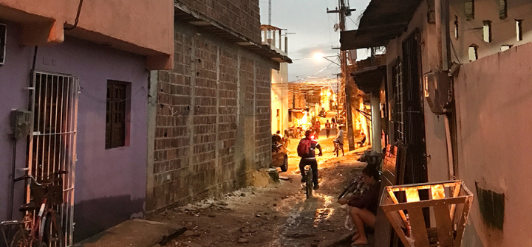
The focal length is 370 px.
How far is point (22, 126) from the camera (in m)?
4.40
